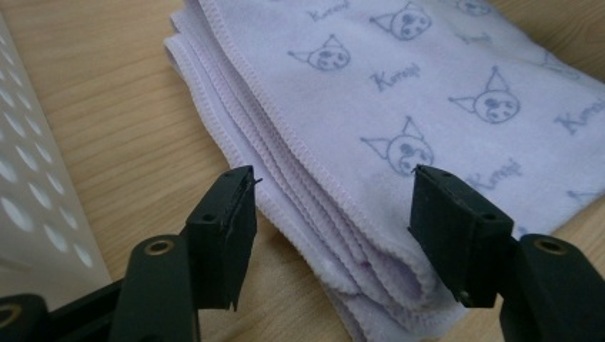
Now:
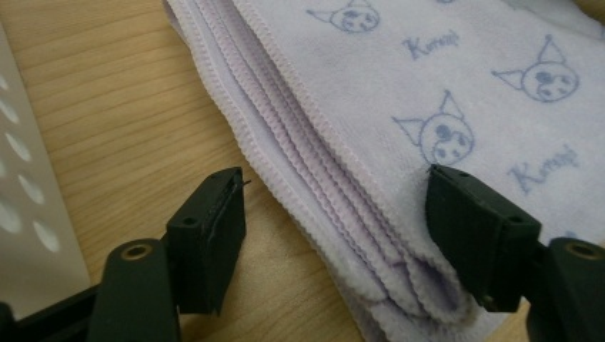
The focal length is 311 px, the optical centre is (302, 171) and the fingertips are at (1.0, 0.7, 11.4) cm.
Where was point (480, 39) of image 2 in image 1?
[438, 70]
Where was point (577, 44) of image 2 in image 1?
[519, 73]
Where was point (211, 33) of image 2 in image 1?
[208, 76]
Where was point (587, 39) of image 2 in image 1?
[529, 67]
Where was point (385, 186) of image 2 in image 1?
[353, 194]
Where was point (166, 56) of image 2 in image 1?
[169, 94]
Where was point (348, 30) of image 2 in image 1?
[323, 68]
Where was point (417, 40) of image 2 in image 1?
[383, 74]
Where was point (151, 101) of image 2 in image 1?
[159, 136]
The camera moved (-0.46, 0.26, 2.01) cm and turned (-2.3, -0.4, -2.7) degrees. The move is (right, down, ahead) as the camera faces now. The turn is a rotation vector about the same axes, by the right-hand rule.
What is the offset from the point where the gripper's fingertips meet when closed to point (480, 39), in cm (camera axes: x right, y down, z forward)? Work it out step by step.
Same point in image 1: (438, 70)
Lens distortion: small
Without the rotation = (438, 70) rotated by (2.3, 0.4, 2.7) degrees = (447, 62)
Shift in x = 447 − 480 = -33 px
Pixels from centre = 447 − 302 = 145 px
Depth = (focal length × move right − pixels from centre × move ahead) ÷ shift = (311 × (-0.46) − 145 × 2.01) ÷ (-33) = (-143.06 − 291.45) ÷ (-33) = -434.51 ÷ (-33) = 13.2 cm
Right of the camera = (x − centre x) × depth ÷ focal length = (480 − 302) × 13.2 ÷ 311 = 7.6 cm
Down from the camera = (y − centre y) × depth ÷ focal length = (39 − 171) × 13.2 ÷ 311 = -5.6 cm
From the fingertips = (right, down, depth) − fingertips = (7.6, -5.6, 13.2) − (1.0, 0.7, 11.4) = (6.6, -6.3, 1.8) cm
Is that point where the fingertips would close? no
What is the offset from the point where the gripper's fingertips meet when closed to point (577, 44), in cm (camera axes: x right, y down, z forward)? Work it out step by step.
Same point in image 1: (519, 73)
Lens distortion: small
Without the rotation = (519, 73) rotated by (2.3, 0.4, 2.7) degrees = (530, 69)
Shift in x = 530 − 577 = -47 px
Pixels from centre = 530 − 302 = 228 px
Depth = (focal length × move right − pixels from centre × move ahead) ÷ shift = (311 × (-0.46) − 228 × 2.01) ÷ (-47) = (-143.06 − 458.28) ÷ (-47) = -601.34 ÷ (-47) = 12.8 cm
Right of the camera = (x − centre x) × depth ÷ focal length = (577 − 302) × 12.8 ÷ 311 = 11.3 cm
Down from the camera = (y − centre y) × depth ÷ focal length = (44 − 171) × 12.8 ÷ 311 = -5.2 cm
From the fingertips = (right, down, depth) − fingertips = (11.3, -5.2, 12.8) − (1.0, 0.7, 11.4) = (10.3, -5.9, 1.4) cm
Is that point where the fingertips would close? no
